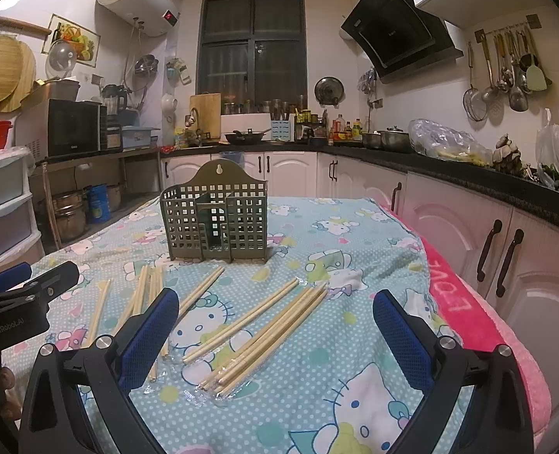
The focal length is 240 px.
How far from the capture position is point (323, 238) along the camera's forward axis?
47.3 cm

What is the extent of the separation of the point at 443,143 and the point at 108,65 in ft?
7.010

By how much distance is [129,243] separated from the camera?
44.2 centimetres

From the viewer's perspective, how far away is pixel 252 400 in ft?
0.502

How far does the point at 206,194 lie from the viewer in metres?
0.405

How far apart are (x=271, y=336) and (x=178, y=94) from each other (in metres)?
2.501

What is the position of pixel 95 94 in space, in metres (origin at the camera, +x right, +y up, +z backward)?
(-1.322, 0.953, -1.132)

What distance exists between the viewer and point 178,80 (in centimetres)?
193.1

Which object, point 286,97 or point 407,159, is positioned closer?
point 407,159

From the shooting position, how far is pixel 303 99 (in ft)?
7.034

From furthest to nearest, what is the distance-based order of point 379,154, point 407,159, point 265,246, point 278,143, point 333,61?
point 333,61 > point 278,143 > point 379,154 > point 407,159 > point 265,246

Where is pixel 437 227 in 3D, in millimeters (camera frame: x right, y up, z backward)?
(391, 0, -495)

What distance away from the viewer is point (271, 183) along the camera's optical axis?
1.830 m

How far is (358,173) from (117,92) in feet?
4.775

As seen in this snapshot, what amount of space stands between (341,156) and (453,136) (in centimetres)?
79.6

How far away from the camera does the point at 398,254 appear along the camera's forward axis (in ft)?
1.194

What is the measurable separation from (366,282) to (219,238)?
0.245 m

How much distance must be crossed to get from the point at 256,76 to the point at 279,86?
0.894ft

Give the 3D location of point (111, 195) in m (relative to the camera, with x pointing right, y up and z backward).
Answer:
(-0.975, 0.180, -1.126)

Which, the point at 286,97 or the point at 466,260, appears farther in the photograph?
the point at 286,97

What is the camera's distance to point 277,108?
2.167 meters

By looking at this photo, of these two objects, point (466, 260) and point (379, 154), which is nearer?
point (466, 260)

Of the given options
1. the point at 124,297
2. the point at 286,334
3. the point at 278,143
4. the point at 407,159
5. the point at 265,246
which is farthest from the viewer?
the point at 278,143
